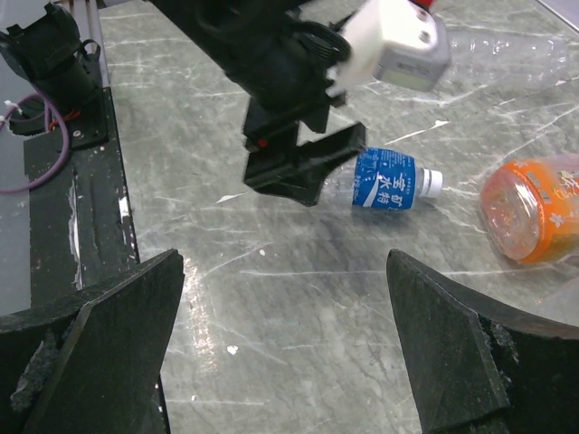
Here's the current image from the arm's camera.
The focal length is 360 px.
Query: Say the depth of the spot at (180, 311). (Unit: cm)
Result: 37.2cm
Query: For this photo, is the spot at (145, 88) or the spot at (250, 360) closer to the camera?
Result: the spot at (250, 360)
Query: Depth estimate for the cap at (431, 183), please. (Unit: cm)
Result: 38.5cm
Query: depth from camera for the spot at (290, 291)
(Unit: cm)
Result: 37.6cm
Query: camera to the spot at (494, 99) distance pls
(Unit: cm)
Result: 49.4cm
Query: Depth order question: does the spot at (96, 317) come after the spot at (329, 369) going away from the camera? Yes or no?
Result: no
